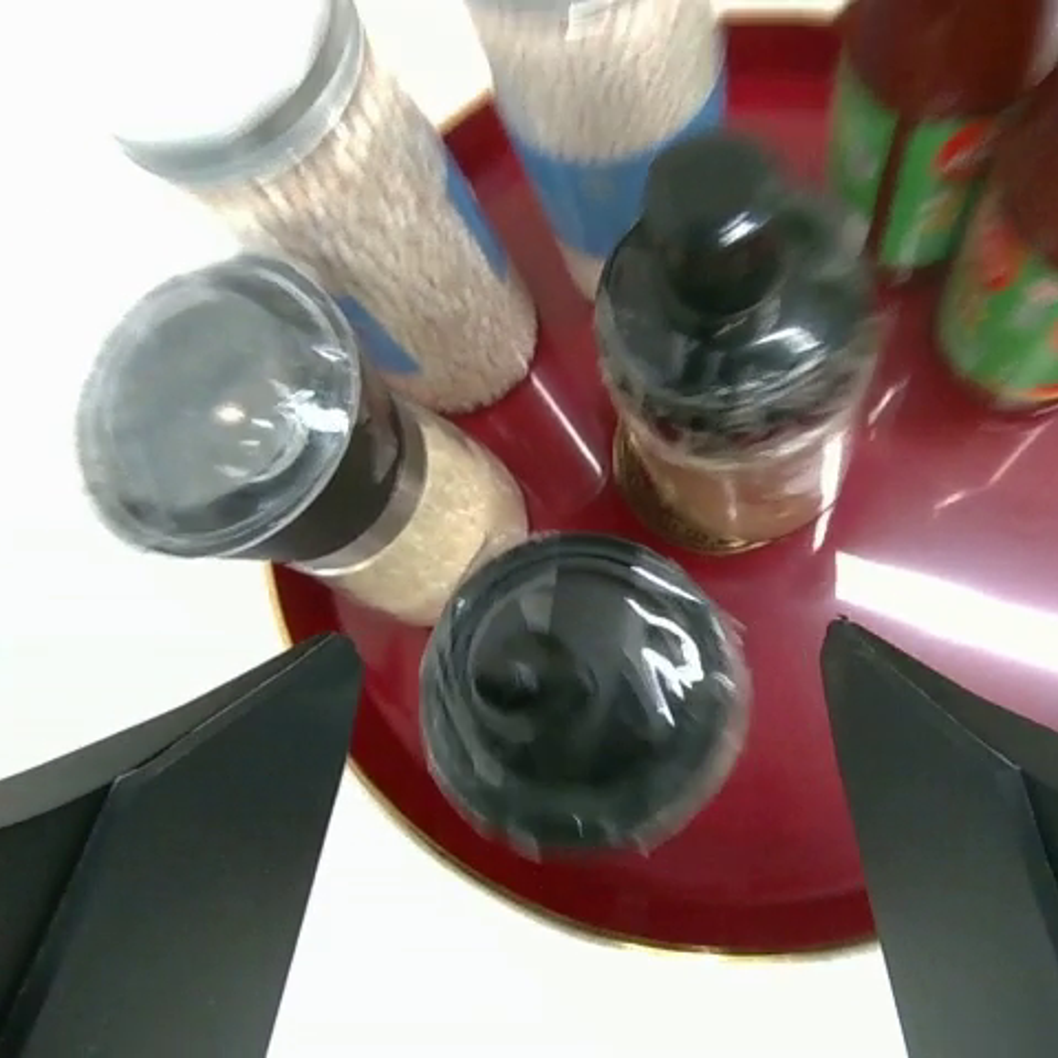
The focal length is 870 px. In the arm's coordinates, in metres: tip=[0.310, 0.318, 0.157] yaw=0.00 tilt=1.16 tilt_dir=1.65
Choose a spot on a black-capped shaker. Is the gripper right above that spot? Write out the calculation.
Black-capped shaker: pixel (728, 331)
Where the gripper would land: (602, 659)
Gap right in the image ≈ 0.027 m
Gap up in the image ≈ 0.061 m
Image right, in the arm's axes = (cos(yaw), sin(yaw)) = (cos(0.00), sin(0.00)) = (1.000, 0.000)
Image up, in the arm's axes = (-sin(yaw), cos(yaw)) = (0.000, 1.000)
Move = gap right × image right + gap up × image up = 0.027 × (1.000, 0.000) + 0.061 × (0.000, 1.000) = (0.027, 0.061) m
Goal = tip + move = (0.310, 0.318) + (0.027, 0.061) = (0.337, 0.379) m
Distance to move = √(0.027² + 0.061²) = 0.067 m
Lined up (within 0.02 m)? 0.067 ≥ 0.02, so no
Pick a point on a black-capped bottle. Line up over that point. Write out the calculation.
Black-capped bottle: pixel (583, 688)
Where the gripper would land: (602, 659)
Gap right in the image ≈ -0.003 m
Gap up in the image ≈ -0.005 m
Image right, in the arm's axes = (cos(yaw), sin(yaw)) = (cos(0.00), sin(0.00)) = (1.000, 0.000)
Image up, in the arm's axes = (-sin(yaw), cos(yaw)) = (0.000, 1.000)
Move = gap right × image right + gap up × image up = -0.003 × (1.000, 0.000) + (-0.005) × (0.000, 1.000) = (-0.003, -0.005) m
Goal = tip + move = (0.310, 0.318) + (-0.003, -0.005) = (0.307, 0.313) m
Distance to move = √((-0.003)² + (-0.005)²) = 0.006 m
Already lined up (within 0.02 m)? 0.006 < 0.02, so yes
